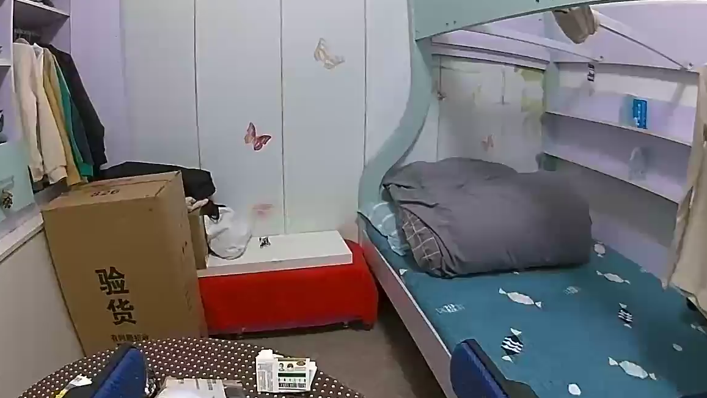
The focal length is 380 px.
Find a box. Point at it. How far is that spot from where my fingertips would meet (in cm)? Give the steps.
Where the fingertips would meet: at (301, 342), depth ~ 12.9 cm
Box: at (198, 238), depth ~ 155.8 cm
Forward = object depth - fingertip depth = 155.8 - 12.9 = 142.9 cm
Right of the fingertips ~ -41.9 cm
Down from the fingertips ~ -3.7 cm
Distance = sqrt(forward**2 + right**2 + down**2) = sqrt(142.9**2 + (-41.9)**2 + (-3.7)**2) = 149.0 cm
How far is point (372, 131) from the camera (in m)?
1.767
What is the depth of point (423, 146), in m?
1.814
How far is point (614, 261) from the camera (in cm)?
129.8
